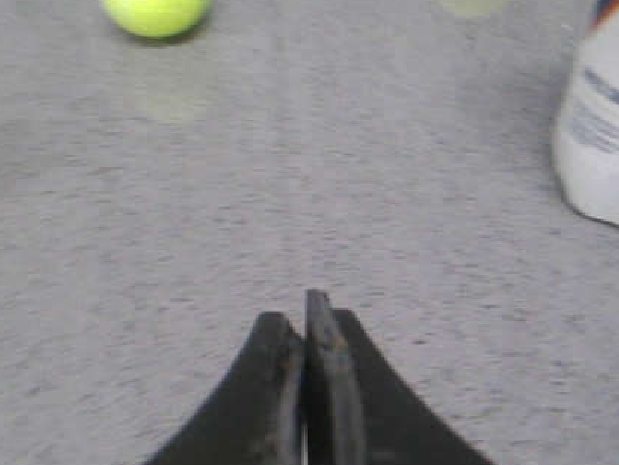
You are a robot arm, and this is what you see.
Between the spot at pixel (273, 314) and the spot at pixel (367, 230), the nearer to the camera turns out to be the spot at pixel (273, 314).
By my estimate, the spot at pixel (231, 15) is 47.3 cm from the camera.
Of the spot at pixel (450, 163) and the spot at pixel (606, 410), the lower depth value goes to the spot at pixel (606, 410).
The spot at pixel (322, 86) appears at a camera distance of 41.5 cm.
From where the picture was taken, the spot at pixel (444, 178) is about 35.8 cm away.
